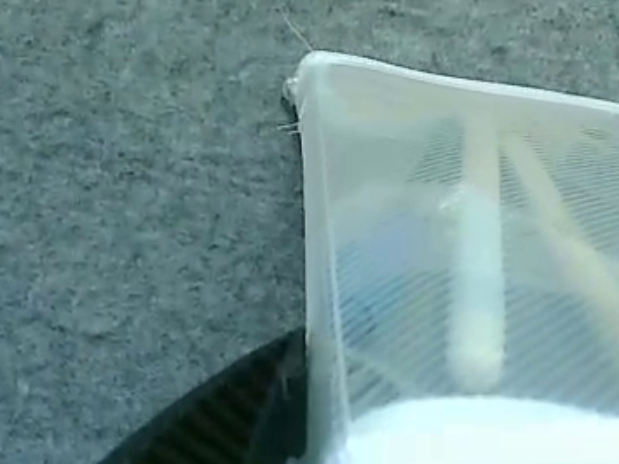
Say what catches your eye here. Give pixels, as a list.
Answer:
- white mesh pouch (558, 274)

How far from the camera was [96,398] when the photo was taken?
276 mm

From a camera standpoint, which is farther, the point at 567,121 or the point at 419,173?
the point at 567,121

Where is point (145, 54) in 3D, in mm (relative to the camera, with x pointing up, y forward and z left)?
(61, 275, 56)

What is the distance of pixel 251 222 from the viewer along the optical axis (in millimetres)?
276

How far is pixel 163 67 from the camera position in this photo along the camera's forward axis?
0.901ft

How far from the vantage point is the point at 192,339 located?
276 millimetres

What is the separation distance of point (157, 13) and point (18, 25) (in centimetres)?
4.7

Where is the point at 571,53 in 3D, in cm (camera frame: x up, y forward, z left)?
(6.3, 27.8, -9.3)

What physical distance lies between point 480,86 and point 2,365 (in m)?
0.192

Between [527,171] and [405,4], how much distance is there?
0.254ft

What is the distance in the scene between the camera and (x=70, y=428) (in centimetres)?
27.6

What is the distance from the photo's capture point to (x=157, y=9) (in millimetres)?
274

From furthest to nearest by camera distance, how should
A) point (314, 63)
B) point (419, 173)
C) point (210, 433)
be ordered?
1. point (314, 63)
2. point (419, 173)
3. point (210, 433)

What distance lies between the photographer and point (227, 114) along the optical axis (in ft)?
0.904

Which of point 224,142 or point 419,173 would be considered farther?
point 224,142

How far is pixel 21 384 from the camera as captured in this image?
27.5 centimetres

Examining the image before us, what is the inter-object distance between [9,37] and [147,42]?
4.6 centimetres
